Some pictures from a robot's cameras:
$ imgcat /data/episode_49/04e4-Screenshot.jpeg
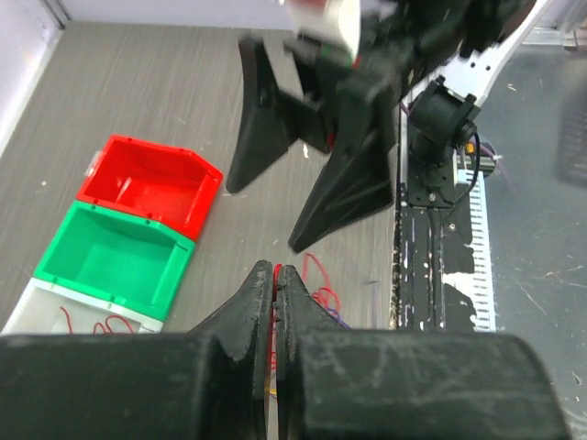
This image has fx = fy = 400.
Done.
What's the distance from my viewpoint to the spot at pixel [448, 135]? 20.9 inches
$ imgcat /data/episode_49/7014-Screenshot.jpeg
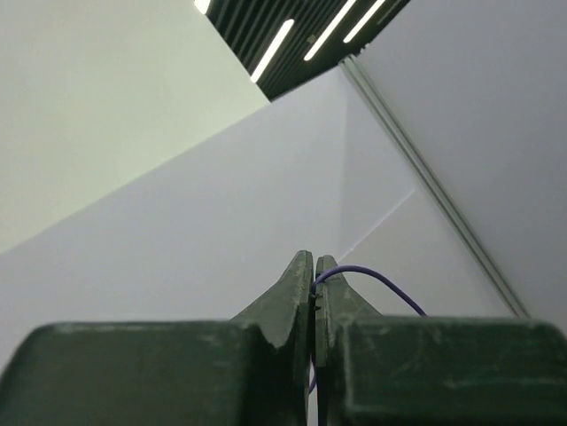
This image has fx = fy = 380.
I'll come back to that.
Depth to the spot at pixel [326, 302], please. 3.7 inches
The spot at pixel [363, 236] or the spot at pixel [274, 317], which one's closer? The spot at pixel [274, 317]
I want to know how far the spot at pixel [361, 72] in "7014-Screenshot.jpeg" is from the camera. 37.4 inches
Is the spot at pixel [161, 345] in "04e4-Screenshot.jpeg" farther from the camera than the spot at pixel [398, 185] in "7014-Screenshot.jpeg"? No
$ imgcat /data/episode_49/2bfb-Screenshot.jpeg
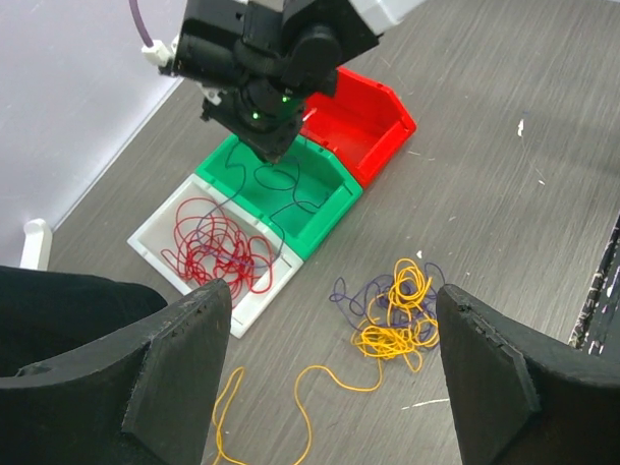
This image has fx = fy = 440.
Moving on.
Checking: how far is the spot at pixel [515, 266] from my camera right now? 20.1 inches
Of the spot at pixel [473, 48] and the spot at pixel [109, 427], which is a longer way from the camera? The spot at pixel [473, 48]
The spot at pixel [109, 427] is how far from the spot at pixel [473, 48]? 28.9 inches
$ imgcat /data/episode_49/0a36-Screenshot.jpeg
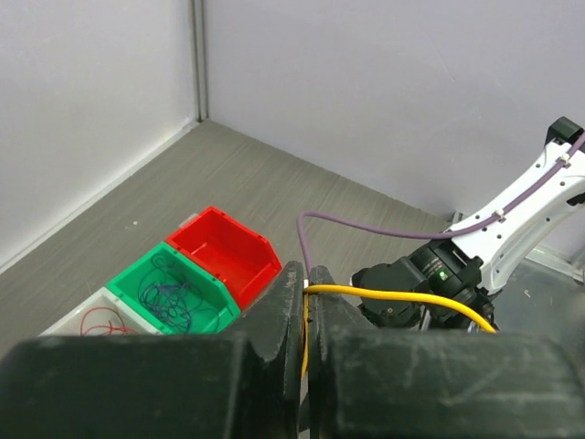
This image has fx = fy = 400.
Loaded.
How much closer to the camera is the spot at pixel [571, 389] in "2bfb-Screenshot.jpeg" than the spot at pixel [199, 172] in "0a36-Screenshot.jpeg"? 35.3 inches
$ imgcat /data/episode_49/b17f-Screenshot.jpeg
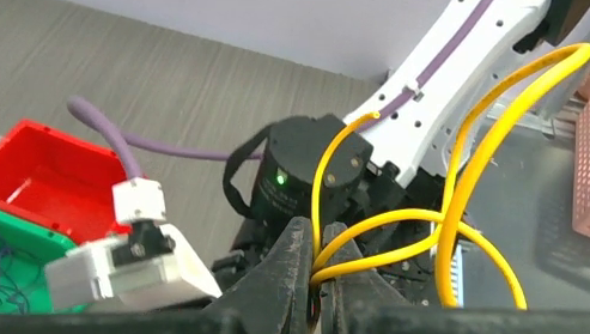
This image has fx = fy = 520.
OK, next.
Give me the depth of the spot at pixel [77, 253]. 9.5 inches
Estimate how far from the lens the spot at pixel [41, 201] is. 26.0 inches
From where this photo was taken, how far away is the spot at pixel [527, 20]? 14.4 inches
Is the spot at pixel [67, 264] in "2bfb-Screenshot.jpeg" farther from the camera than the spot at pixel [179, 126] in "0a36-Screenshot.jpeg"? No
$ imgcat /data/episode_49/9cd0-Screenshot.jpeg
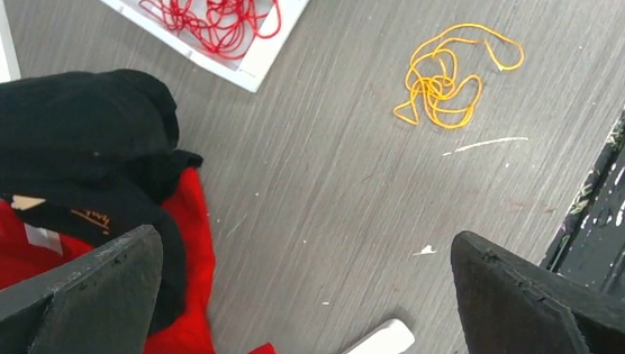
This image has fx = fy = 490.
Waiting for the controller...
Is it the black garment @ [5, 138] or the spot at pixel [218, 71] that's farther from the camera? The spot at pixel [218, 71]
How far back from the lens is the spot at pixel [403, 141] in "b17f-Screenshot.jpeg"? 14.6 inches
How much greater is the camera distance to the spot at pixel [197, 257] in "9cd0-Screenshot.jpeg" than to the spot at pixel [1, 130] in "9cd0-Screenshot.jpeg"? 11.9 inches
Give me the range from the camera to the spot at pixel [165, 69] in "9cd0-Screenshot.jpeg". 21.8 inches
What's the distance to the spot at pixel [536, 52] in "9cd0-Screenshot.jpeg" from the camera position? 17.9 inches
